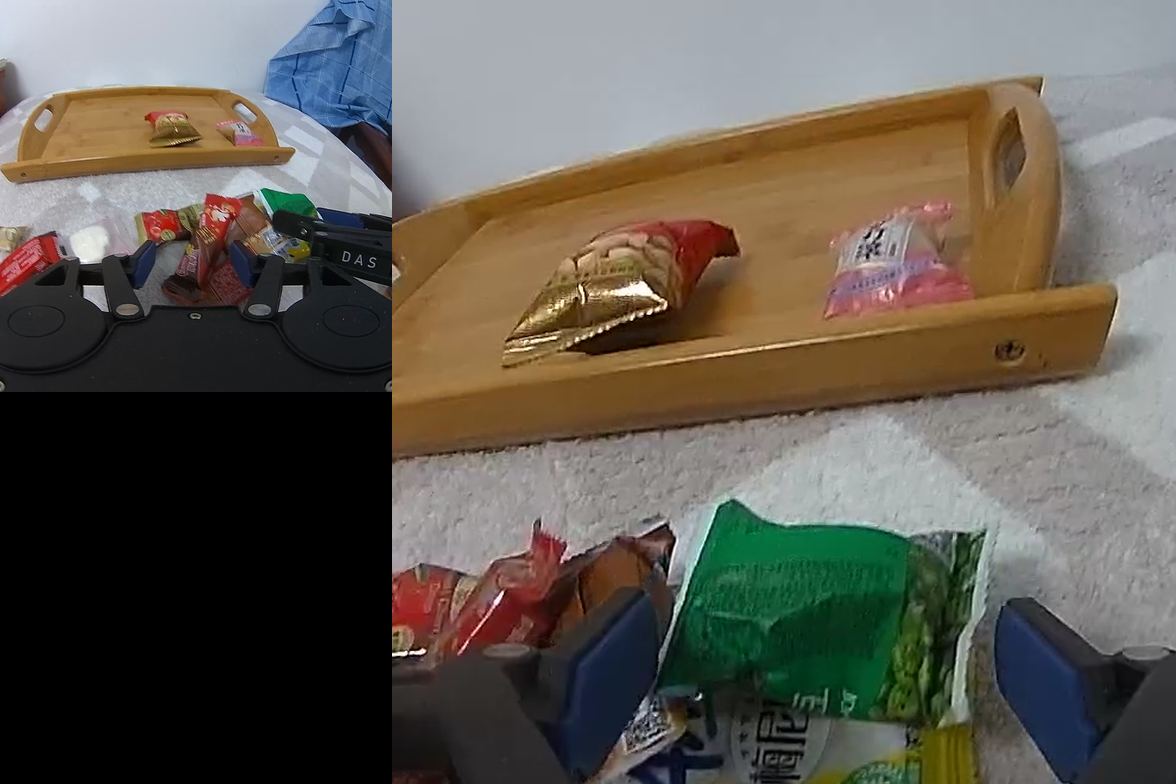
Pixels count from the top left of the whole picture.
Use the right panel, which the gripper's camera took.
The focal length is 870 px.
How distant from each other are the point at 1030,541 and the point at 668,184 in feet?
1.090

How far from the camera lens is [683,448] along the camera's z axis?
269mm

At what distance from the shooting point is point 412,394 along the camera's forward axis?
29.2 centimetres

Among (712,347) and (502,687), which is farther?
(712,347)

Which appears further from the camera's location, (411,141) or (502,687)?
(411,141)

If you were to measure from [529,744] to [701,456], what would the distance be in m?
0.188

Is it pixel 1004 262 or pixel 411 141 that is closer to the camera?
pixel 1004 262

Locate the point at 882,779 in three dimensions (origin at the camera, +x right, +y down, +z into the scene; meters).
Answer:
(0.017, 0.070, 0.148)

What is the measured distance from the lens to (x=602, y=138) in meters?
0.718

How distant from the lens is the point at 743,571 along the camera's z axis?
165 millimetres

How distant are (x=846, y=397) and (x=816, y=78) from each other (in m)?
0.470

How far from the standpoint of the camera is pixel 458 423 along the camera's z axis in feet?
0.955

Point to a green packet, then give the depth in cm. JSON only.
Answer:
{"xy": [825, 624], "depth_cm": 15.6}

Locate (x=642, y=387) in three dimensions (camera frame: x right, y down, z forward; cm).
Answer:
(-4.3, -0.1, 26.7)

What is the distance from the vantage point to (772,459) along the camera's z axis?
9.96 inches

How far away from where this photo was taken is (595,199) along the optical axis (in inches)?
19.35

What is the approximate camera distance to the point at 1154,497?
0.201 meters

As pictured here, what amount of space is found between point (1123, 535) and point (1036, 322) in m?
0.065
